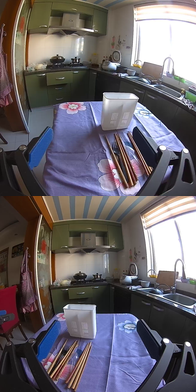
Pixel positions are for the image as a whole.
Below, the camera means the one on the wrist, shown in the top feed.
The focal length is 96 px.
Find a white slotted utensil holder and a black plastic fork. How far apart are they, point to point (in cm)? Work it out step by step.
White slotted utensil holder: at (118, 111), depth ≈ 37.4 cm
Black plastic fork: at (118, 157), depth ≈ 28.4 cm
Gap across the image ≈ 15.5 cm
Depth gap = 37.4 - 28.4 = 9.0 cm
Distance = √(gap across the image² + depth gap²) = √(15.5² + 9.0²) = 17.9 cm
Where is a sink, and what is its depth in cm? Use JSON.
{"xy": [168, 90], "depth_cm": 99.0}
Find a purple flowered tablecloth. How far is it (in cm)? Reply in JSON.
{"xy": [77, 139], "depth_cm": 35.8}
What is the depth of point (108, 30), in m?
1.861
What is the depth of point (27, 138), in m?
1.085
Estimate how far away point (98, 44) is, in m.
2.274
